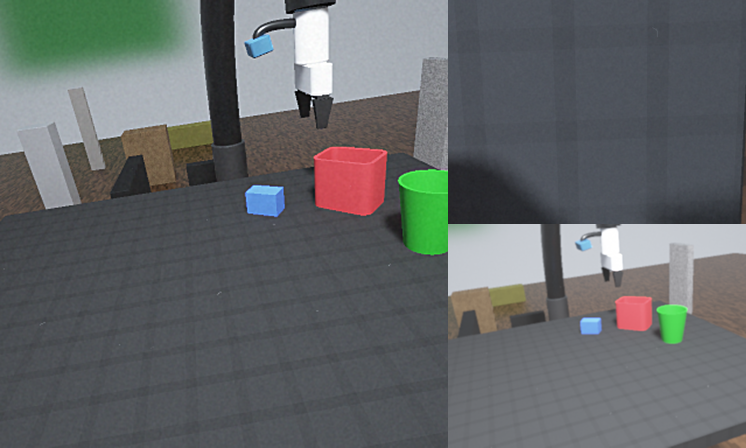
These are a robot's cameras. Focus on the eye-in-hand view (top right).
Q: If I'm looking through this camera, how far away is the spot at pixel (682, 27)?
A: approximately 9.3 inches
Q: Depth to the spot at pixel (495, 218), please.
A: approximately 9.5 inches
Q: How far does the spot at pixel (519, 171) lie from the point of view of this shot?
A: approximately 9.4 inches
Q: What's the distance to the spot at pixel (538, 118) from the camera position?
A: approximately 9.3 inches
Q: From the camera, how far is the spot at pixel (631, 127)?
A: approximately 9.5 inches
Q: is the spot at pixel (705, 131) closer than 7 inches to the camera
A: no
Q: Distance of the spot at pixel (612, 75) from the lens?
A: approximately 9.3 inches
